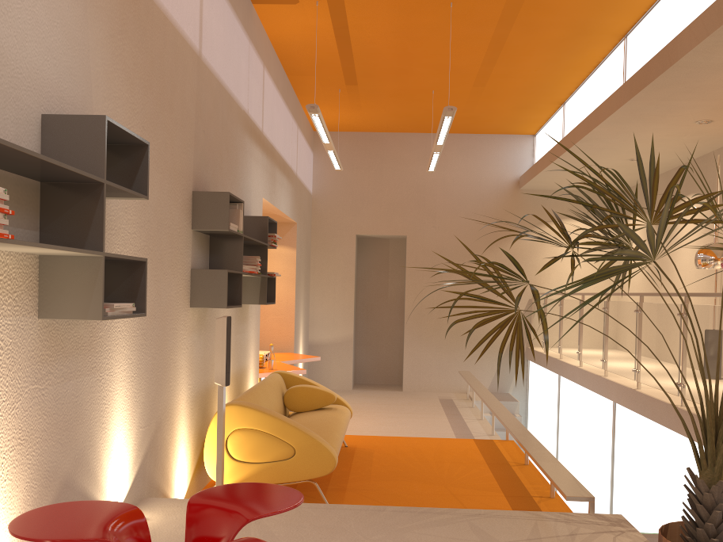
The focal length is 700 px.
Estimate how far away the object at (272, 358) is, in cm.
779.6
